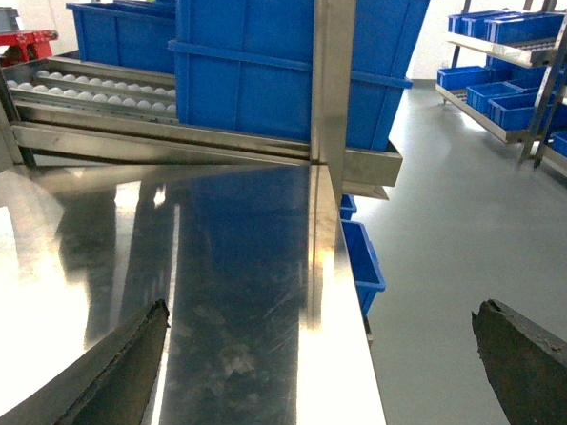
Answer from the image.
If I drew a straight line from the steel table seen at x=239, y=273 to the spot at pixel x=74, y=132, how long would it be in meters? -> 0.513 meters.
Tell me how far into the scene the steel table seen at x=239, y=273 sits, measured from the camera. Give it in meters. -> 0.456 meters.
The spot at pixel x=374, y=395 is it farther from camera than the spot at pixel x=117, y=334? -> Yes.
